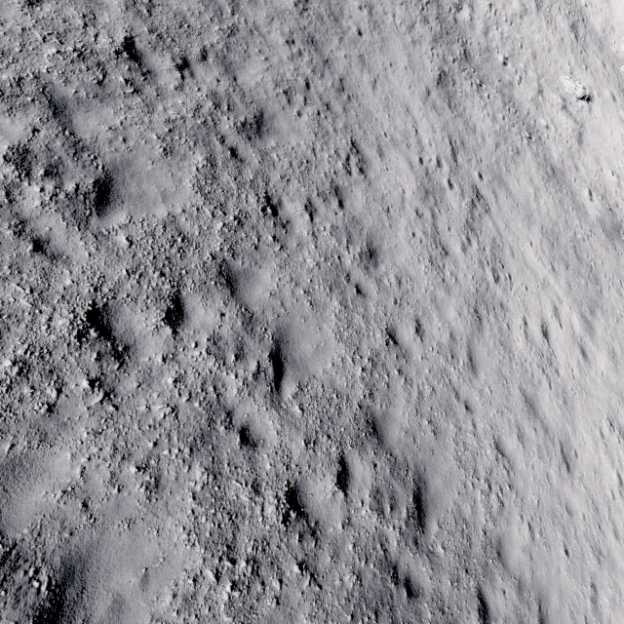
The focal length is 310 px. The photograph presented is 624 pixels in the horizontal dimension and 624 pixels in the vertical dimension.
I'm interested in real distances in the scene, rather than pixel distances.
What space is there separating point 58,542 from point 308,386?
3.89 meters

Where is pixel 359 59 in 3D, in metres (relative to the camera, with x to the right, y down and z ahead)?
(1.67, -8.88, 10.99)

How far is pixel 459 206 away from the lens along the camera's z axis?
1114 centimetres

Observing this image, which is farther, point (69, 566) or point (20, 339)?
point (20, 339)

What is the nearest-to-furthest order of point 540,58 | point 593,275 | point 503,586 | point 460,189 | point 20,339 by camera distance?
point 20,339 → point 503,586 → point 460,189 → point 593,275 → point 540,58

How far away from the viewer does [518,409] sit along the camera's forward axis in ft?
28.9

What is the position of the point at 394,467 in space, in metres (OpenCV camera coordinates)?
(1.66, 3.14, 6.30)

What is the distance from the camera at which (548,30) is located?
19984mm

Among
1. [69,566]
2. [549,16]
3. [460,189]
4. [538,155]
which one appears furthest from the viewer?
[549,16]

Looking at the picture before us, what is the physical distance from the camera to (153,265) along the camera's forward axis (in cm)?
521

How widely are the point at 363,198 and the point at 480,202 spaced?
5.98 m

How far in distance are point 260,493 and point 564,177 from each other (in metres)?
19.1

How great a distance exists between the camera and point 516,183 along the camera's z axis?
44.7 feet

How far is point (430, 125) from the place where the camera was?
12.0 m

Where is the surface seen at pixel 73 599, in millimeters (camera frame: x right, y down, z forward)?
(-2677, 3225, 3504)

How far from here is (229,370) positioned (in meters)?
5.28

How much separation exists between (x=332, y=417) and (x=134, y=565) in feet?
11.6

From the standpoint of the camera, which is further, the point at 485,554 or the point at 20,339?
the point at 485,554

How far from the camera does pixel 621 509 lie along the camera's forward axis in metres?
9.27

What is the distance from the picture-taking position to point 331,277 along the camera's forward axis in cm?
713

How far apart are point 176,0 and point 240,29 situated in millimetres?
1573

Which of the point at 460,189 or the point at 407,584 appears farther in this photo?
the point at 460,189

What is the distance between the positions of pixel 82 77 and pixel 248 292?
16.1 ft
